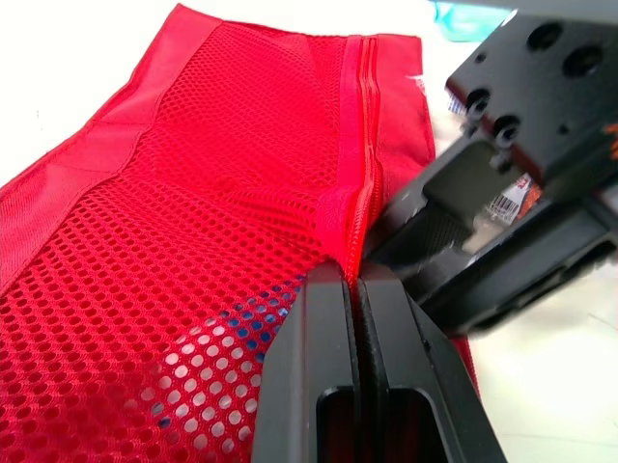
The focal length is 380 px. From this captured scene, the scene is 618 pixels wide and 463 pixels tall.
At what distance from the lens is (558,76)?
0.244ft

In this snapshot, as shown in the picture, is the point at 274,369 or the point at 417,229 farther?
the point at 417,229

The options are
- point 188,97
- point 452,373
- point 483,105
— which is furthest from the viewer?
point 188,97

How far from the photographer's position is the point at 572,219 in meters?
0.081

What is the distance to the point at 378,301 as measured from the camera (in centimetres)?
7.0

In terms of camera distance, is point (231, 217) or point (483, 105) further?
point (231, 217)

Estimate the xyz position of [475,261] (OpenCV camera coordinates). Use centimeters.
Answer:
(4.0, 0.7, 9.2)

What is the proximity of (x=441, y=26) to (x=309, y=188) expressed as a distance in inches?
8.84

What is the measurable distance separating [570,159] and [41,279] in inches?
5.56

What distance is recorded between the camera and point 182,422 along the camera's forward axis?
0.292 feet

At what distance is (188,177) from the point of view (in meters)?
0.151

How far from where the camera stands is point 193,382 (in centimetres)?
9.5

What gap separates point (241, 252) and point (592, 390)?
0.121 meters

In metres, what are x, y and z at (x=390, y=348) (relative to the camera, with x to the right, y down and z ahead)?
(0.013, 0.019, 0.062)

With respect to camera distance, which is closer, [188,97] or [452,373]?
[452,373]

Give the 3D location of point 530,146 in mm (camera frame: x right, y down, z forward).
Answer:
(44, -17, 76)

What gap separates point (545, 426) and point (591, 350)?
34mm

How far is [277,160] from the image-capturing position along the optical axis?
0.152 m

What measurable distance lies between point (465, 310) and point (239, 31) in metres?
0.197

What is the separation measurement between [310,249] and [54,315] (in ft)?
0.244

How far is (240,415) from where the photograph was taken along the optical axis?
0.295ft

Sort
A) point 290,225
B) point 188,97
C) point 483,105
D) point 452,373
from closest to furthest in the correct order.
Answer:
1. point 452,373
2. point 483,105
3. point 290,225
4. point 188,97

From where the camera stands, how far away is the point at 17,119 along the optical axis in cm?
22.6
